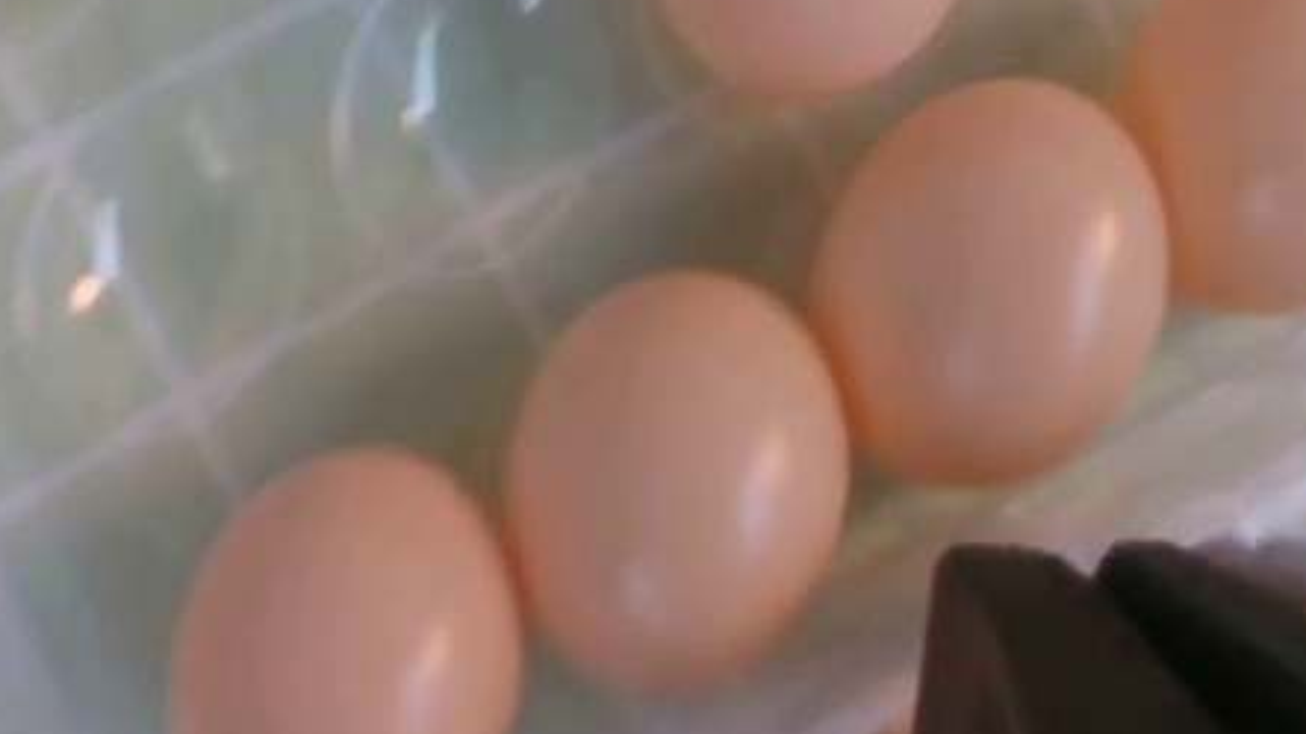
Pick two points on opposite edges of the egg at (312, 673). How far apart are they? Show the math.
Actual size ≈ 4.1 cm
Edge pixels: (172, 673), (520, 673)
Size in pixels = 520 - 172 = 348 px
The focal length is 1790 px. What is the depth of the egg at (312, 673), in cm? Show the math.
Distance from the camera = focal length × actual size / size in pixels = 1790 × 4.1 / 348 = 21.1 cm
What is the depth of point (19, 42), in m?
0.247
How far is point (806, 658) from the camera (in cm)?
23.5
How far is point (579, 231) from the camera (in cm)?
25.0
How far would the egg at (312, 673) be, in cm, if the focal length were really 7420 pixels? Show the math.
Distance from the camera = focal length × actual size / size in pixels = 7420 × 4.1 / 348 = 87.4 cm
